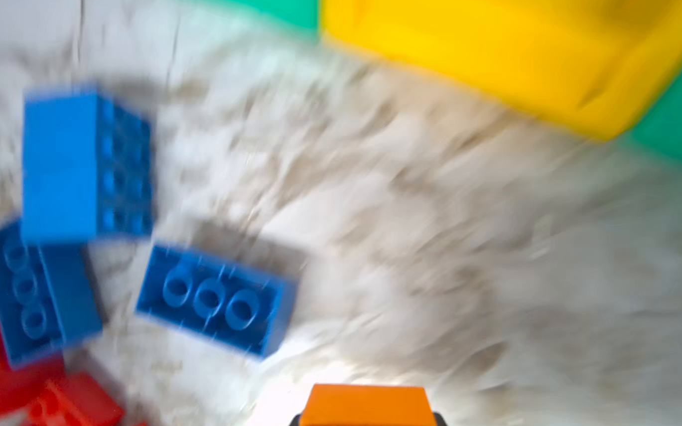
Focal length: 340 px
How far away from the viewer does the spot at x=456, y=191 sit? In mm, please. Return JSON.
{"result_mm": 154}
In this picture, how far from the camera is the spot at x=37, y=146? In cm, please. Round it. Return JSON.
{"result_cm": 17}
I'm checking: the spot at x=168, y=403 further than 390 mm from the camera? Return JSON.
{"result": false}
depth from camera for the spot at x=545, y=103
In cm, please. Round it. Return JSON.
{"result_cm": 12}
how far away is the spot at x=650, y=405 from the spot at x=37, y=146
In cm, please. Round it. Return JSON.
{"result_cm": 30}
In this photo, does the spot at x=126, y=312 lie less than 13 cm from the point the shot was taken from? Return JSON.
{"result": false}
